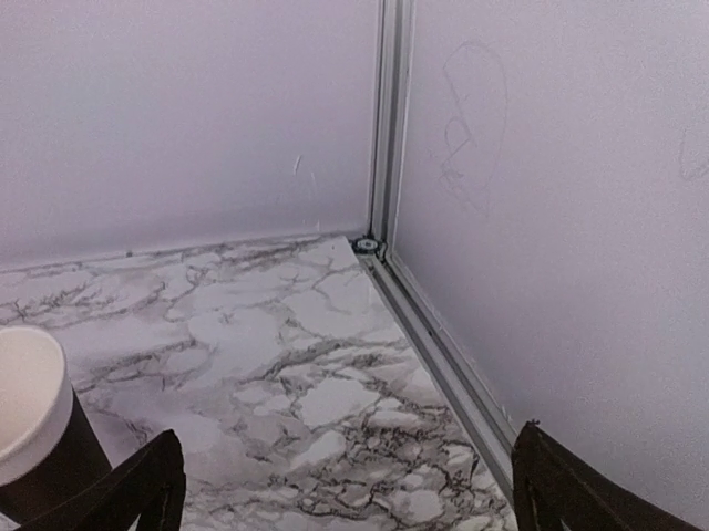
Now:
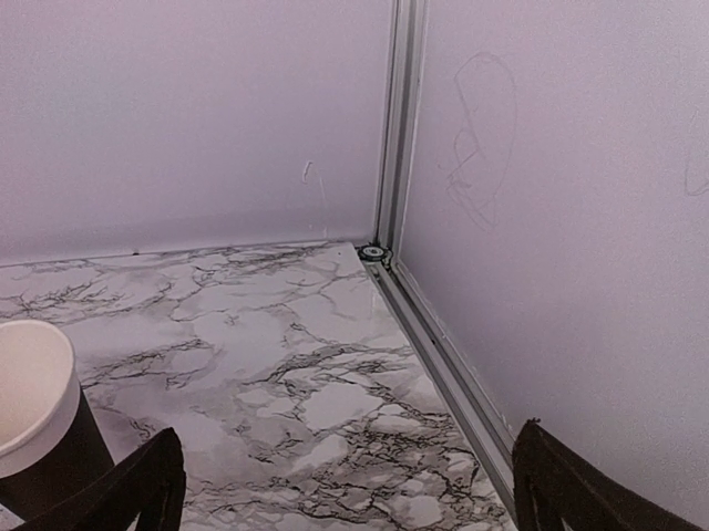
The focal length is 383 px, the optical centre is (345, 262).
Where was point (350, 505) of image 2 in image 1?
[350, 501]
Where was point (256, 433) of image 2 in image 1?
[253, 431]
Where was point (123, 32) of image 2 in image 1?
[109, 33]
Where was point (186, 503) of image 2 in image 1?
[186, 505]
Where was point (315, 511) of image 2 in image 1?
[314, 509]
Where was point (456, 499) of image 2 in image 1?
[457, 493]
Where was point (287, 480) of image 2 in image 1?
[285, 478]
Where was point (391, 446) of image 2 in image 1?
[389, 441]
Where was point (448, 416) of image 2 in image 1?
[446, 409]
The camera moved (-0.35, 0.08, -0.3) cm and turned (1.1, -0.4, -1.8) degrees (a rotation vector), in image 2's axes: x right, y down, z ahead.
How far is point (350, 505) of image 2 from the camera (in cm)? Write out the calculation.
In image 1: (350, 501)
Lens distortion: too large to triangulate
Depth by eye ≈ 19.0 cm
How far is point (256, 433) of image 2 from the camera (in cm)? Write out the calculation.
In image 1: (253, 431)
Lens distortion: too large to triangulate
Depth by eye ≈ 23.2 cm
